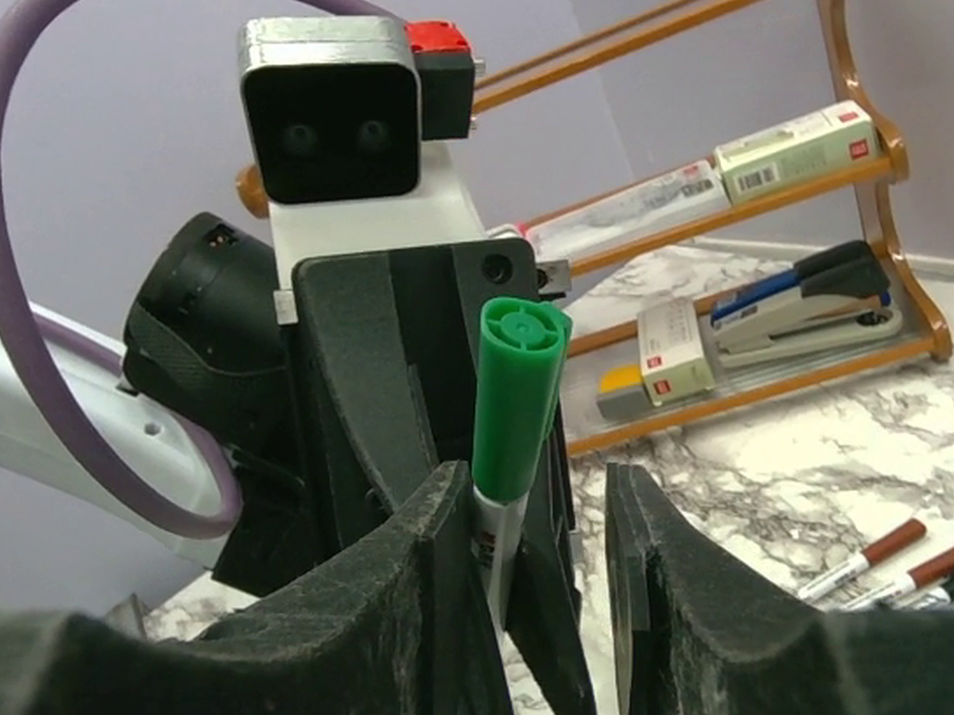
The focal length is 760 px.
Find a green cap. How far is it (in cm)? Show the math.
Pixel: (525, 326)
Edges: (477, 398), (556, 403)
Span in pixels = √((556 − 477)² + (403 − 398)²) = 79 px
True span ≈ 1.1 cm
Distance from the camera = focal length × true span ÷ span in pixels = 760 × 1.1 ÷ 79 = 10.6 cm
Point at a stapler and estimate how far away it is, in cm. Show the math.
Pixel: (812, 309)
Edges: (713, 341), (889, 282)
Span in pixels = √((889 − 713)² + (341 − 282)²) = 186 px
True span ≈ 14.8 cm
Distance from the camera = focal length × true span ÷ span in pixels = 760 × 14.8 ÷ 186 = 60.5 cm
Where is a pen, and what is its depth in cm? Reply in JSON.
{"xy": [905, 535], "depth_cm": 45.7}
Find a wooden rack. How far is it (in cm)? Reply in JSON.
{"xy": [591, 53], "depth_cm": 54.3}
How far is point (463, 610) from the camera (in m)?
0.126
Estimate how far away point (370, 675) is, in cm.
7.0
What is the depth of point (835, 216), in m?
0.771
